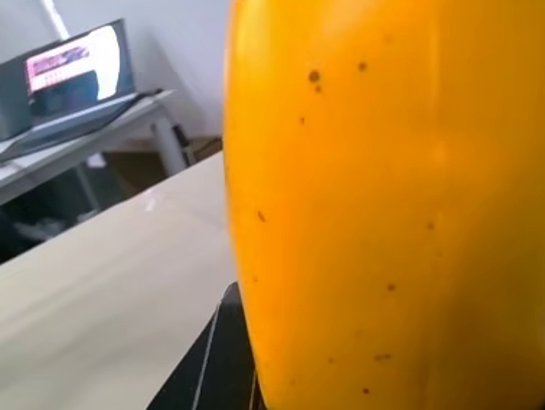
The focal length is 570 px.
<question>the camera and pixel (340, 279) less than 3 inches apart? Reply YES or NO.</question>
<answer>YES.</answer>
<question>the camera and pixel (248, 325) less than 1 inch apart? Reply YES or NO.</question>
<answer>NO.</answer>
<question>the camera and pixel (397, 267) less than 1.2 inches apart? Reply YES or NO.</question>
<answer>NO.</answer>
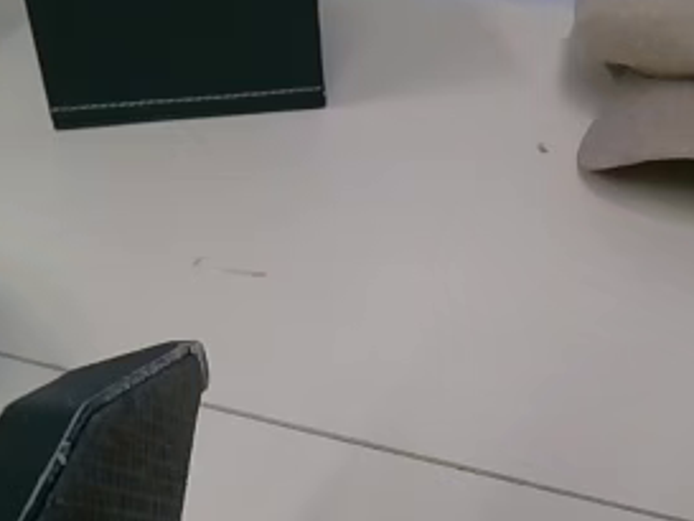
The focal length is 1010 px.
<question>the camera and pixel (646, 133) less than 30 inches apart? Reply YES or NO.</question>
<answer>YES.</answer>
<question>the camera and pixel (158, 423) less than 5 inches apart? Reply YES or NO.</question>
<answer>YES.</answer>
<question>the camera and pixel (692, 163) less than 10 inches apart? Reply YES or NO.</question>
<answer>NO.</answer>
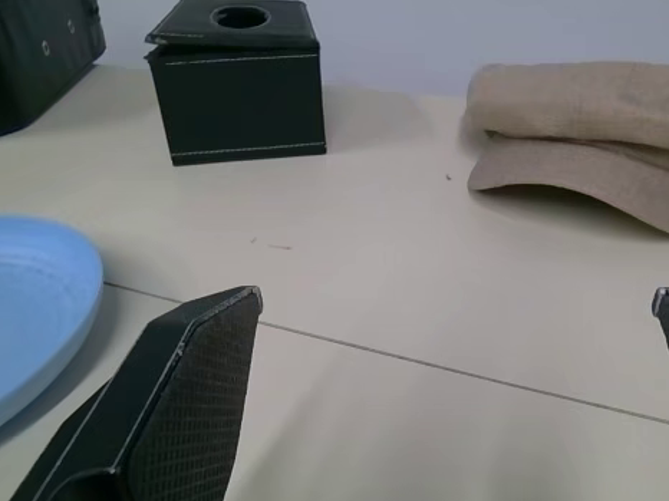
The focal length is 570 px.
<question>the camera and pixel (221, 269) less than 20 inches apart? Reply YES or NO.</question>
<answer>YES.</answer>
<question>the camera and pixel (306, 132) less than 30 inches apart? Reply YES or NO.</question>
<answer>YES.</answer>
<question>the camera and pixel (3, 119) less than 10 inches apart? Reply YES or NO.</question>
<answer>NO.</answer>
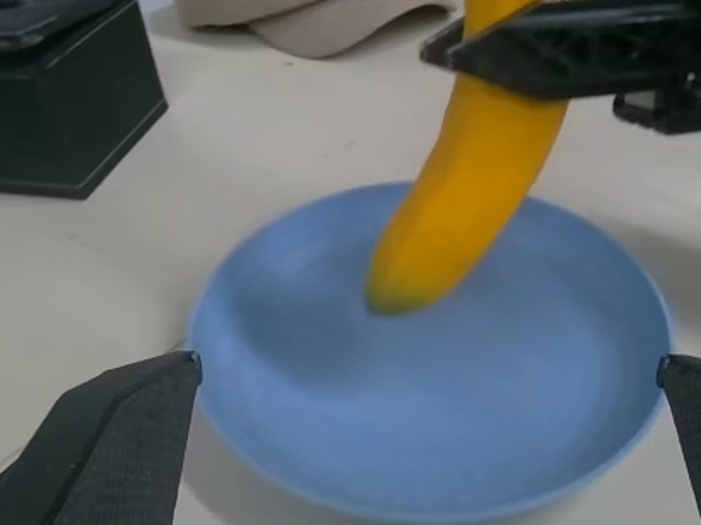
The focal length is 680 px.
<question>the camera and pixel (241, 349) less than 5 inches apart? Reply YES or NO.</question>
<answer>NO.</answer>
<question>the camera and pixel (347, 158) less than 10 inches apart? Reply YES or NO.</question>
<answer>NO.</answer>
<question>the camera and pixel (305, 361) less than 22 inches apart? Reply YES or NO.</question>
<answer>YES.</answer>
